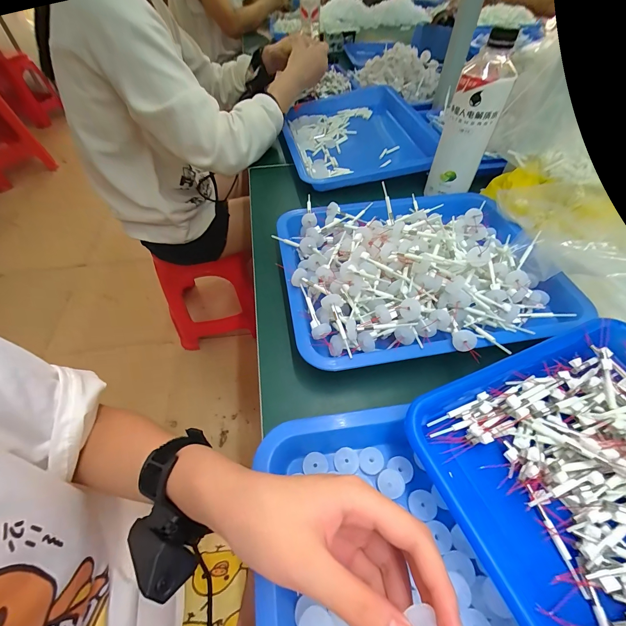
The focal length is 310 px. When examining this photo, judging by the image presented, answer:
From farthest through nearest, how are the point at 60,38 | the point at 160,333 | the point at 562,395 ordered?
the point at 160,333 > the point at 60,38 > the point at 562,395

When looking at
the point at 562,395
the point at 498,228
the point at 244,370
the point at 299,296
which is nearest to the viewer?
the point at 562,395

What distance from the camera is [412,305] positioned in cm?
30.4

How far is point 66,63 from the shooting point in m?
0.468

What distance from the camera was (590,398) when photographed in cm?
24.8

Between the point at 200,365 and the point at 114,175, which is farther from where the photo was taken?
the point at 200,365

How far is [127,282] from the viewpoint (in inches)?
55.37

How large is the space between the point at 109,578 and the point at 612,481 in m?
0.443

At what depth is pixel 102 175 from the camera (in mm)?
627

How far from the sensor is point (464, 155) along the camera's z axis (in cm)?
44.0

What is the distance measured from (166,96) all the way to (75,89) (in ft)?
0.620

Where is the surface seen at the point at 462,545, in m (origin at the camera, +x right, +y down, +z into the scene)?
(0.109, 0.170, 0.222)

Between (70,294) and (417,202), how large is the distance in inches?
63.44

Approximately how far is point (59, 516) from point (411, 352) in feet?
1.090

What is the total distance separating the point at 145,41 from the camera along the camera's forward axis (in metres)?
0.452

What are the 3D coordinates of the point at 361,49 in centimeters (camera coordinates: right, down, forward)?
(19.4, -106.2, 123.1)

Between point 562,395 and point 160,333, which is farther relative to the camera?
point 160,333

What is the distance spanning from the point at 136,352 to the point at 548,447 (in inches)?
52.88

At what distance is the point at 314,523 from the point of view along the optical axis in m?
0.169

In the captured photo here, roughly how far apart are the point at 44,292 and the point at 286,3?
2043 mm

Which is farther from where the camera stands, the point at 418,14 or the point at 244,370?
the point at 418,14

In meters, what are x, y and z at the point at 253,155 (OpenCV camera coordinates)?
(-0.108, -0.290, 0.560)

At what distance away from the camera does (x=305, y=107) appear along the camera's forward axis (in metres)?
0.699
